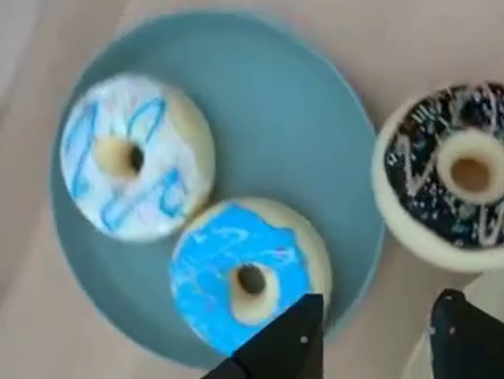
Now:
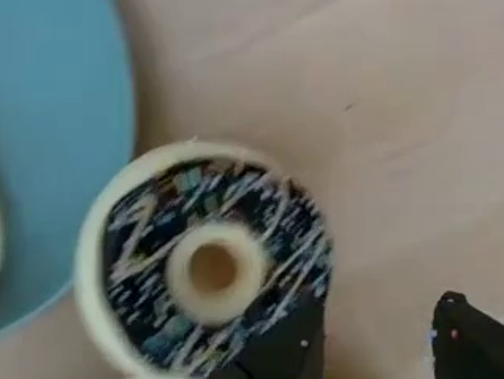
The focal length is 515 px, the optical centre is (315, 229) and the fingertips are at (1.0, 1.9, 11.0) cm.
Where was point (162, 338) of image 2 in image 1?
[462, 223]
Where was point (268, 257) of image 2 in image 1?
[503, 141]
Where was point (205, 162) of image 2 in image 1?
[424, 100]
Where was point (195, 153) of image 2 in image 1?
[415, 99]
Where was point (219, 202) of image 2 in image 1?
[449, 116]
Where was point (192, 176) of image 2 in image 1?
[422, 112]
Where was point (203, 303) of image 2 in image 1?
[477, 195]
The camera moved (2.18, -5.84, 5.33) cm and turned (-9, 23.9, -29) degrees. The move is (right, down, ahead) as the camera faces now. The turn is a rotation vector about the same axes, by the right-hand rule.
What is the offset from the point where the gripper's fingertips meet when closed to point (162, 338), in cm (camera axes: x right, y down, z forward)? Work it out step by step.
Same point in image 1: (462, 223)
Lens distortion: small
Without the rotation = (462, 223) rotated by (9, -23.9, 29) degrees = (257, 162)
Parallax in y = 162 - 338 = -176 px
Pixels from centre = 162 - 229 = -67 px
Depth = (focal length * move down - pixels from centre * move ahead) / parallax = (515 * (-5.84) - (-67) * 5.33) / (-176) = (-3007.6 - (-357.11)) / (-176) = -2650.49 / (-176) = 15.1 cm
Right of the camera = (x - centre x) * depth / focal length = (162 - 315) * 15.1 / 515 = -4.5 cm
Down from the camera = (y - centre y) * depth / focal length = (338 - 229) * 15.1 / 515 = 3.2 cm
Offset = (right, down, depth) - fingertips = (-4.5, 3.2, 15.1) - (1.0, 1.9, 11.0) = (-5.5, 1.3, 4.1) cm
Between the fingers? no
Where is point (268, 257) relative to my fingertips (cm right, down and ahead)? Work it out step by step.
Same point in image 1: (503, 141)
Lens distortion: small
Without the rotation = (503, 141) rotated by (9, -23.9, 29) degrees = (328, 114)
Parallax in y = 114 - 257 = -143 px
Pixels from centre = 114 - 229 = -115 px
Depth = (focal length * move down - pixels from centre * move ahead) / parallax = (515 * (-5.84) - (-115) * 5.33) / (-143) = (-3007.6 - (-612.95)) / (-143) = -2394.65 / (-143) = 16.7 cm
Right of the camera = (x - centre x) * depth / focal length = (268 - 315) * 16.7 / 515 = -1.5 cm
Down from the camera = (y - centre y) * depth / focal length = (257 - 229) * 16.7 / 515 = 0.9 cm
Offset = (right, down, depth) - fingertips = (-1.5, 0.9, 16.7) - (1.0, 1.9, 11.0) = (-2.5, -1.0, 5.7) cm
Between the fingers? no
